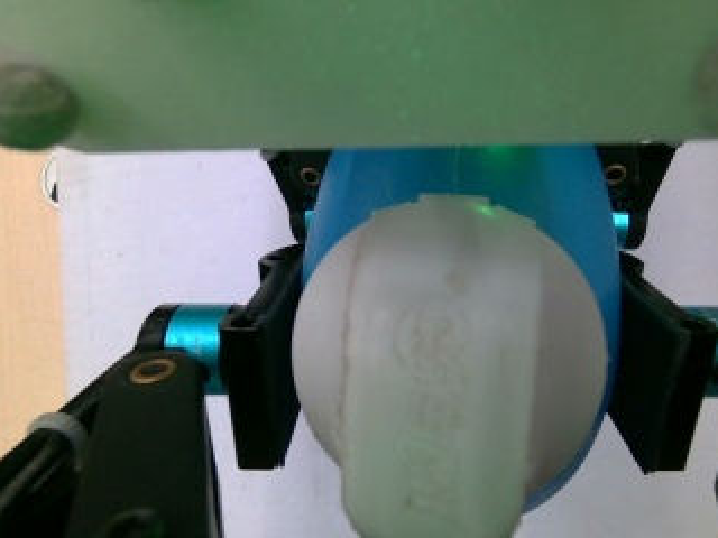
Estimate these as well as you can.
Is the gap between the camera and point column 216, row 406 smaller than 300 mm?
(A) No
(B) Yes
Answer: (A) No
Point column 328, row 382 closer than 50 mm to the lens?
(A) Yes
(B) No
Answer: (B) No
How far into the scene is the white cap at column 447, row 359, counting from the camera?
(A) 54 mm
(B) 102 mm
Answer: (A) 54 mm
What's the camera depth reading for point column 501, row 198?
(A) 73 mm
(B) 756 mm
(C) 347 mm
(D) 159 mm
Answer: (A) 73 mm
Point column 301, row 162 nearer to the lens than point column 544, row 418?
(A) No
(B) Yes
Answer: (A) No
